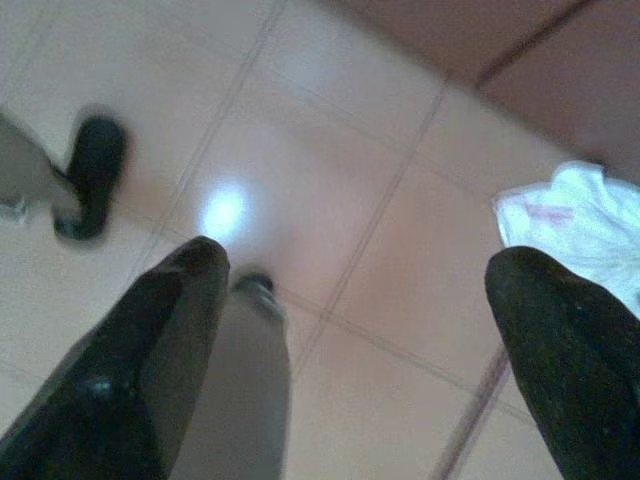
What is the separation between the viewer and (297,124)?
0.618 metres

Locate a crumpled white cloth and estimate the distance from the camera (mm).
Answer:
(570, 226), 625 mm

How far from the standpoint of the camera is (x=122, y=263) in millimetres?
606

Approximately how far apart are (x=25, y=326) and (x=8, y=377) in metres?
0.081

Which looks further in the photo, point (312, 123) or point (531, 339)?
point (312, 123)

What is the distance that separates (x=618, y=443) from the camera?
0.190 feet

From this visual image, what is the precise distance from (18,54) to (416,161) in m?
0.614

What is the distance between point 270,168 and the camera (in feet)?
2.032

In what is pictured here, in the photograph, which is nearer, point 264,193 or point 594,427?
point 594,427

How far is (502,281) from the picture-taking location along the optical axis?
9.2cm

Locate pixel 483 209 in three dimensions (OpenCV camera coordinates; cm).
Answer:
(25.9, -4.0, 63.1)

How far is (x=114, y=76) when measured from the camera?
23.48 inches

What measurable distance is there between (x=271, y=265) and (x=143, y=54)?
1.217 ft

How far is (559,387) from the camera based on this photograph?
6.9 cm

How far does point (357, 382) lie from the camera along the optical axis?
63.8cm

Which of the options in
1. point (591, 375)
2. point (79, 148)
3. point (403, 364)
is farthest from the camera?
point (403, 364)

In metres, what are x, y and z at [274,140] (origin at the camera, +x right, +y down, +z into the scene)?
(-0.069, -0.145, 0.618)

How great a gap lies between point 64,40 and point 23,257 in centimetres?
32.7
